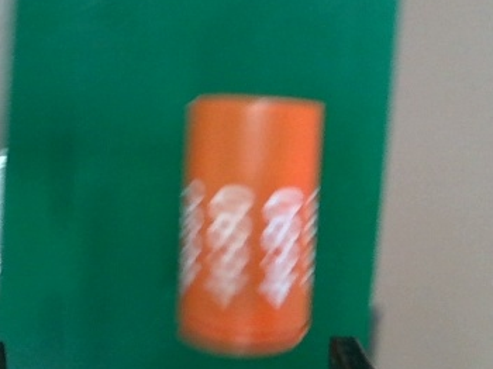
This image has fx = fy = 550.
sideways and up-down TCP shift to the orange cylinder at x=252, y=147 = 2.6 cm right and 6.0 cm up.
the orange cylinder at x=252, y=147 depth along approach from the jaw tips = 2.8 cm.
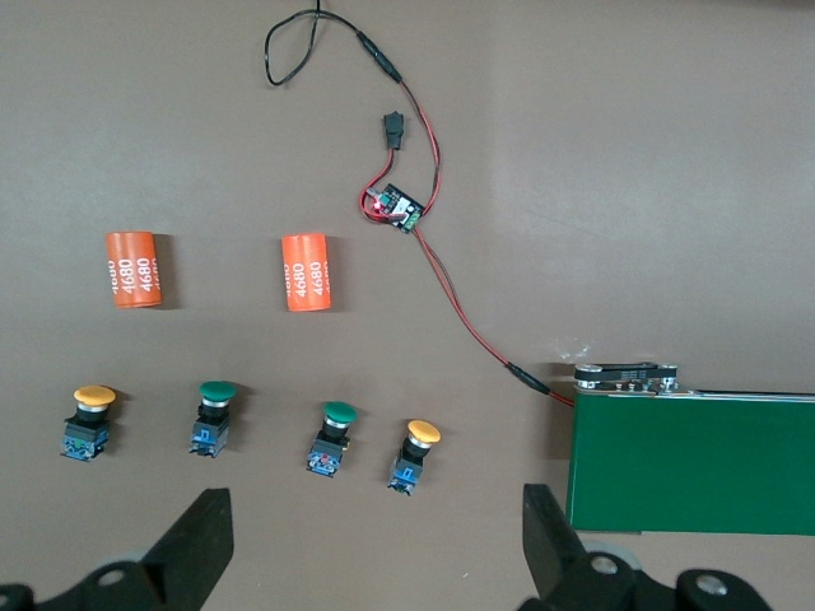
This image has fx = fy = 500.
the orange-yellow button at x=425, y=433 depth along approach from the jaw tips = 37.9 cm.
